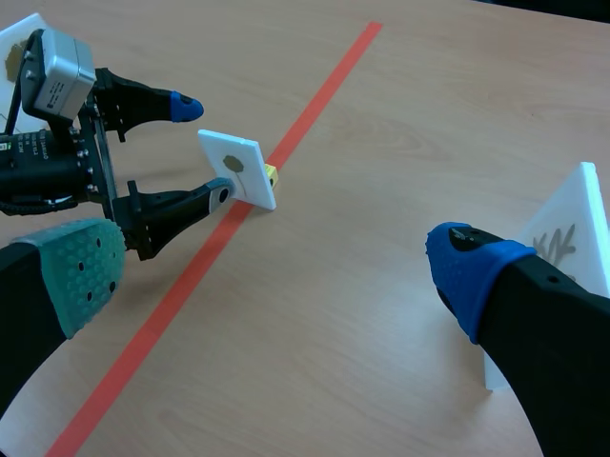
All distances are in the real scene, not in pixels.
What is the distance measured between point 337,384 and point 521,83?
0.40m

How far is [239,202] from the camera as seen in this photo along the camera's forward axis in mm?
382

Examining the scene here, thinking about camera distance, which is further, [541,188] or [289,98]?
[289,98]

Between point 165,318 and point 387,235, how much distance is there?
0.21 m

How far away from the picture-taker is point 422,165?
38.8 centimetres

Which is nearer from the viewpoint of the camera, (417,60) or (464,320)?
(464,320)

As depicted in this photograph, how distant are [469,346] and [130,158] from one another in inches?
15.70

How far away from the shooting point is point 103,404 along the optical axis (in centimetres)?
29.2

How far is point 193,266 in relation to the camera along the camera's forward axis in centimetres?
34.9

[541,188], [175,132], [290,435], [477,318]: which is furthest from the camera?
[175,132]

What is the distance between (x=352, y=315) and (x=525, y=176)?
0.746 feet

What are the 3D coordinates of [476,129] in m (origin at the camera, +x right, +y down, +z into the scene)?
(0.182, -0.108, 0.408)

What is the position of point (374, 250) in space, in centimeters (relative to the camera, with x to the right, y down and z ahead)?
(5.8, 2.2, 34.3)

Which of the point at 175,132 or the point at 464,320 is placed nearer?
the point at 464,320

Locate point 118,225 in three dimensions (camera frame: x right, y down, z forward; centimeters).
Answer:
(-13.3, -0.1, 25.6)

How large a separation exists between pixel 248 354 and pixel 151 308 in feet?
0.33

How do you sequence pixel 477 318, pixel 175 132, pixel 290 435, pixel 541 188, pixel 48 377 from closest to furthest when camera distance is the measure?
pixel 477 318 → pixel 290 435 → pixel 48 377 → pixel 541 188 → pixel 175 132

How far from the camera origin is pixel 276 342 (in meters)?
0.31

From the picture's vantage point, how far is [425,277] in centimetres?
32.7

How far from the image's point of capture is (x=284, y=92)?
461 millimetres

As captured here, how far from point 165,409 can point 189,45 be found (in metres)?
0.47

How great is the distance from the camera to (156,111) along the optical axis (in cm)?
34.3

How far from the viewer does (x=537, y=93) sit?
16.83 inches
